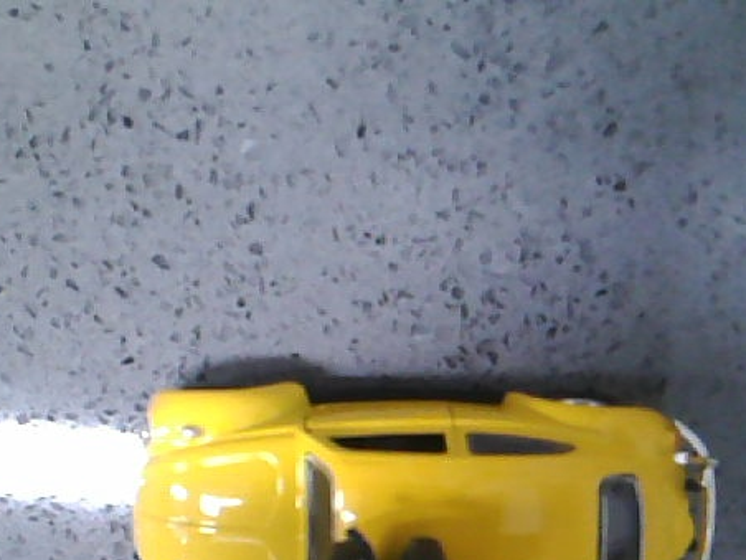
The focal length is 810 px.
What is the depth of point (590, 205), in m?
0.161
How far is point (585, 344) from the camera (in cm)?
16.4
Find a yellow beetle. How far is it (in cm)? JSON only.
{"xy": [566, 507], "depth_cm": 13.2}
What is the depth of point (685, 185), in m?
0.160
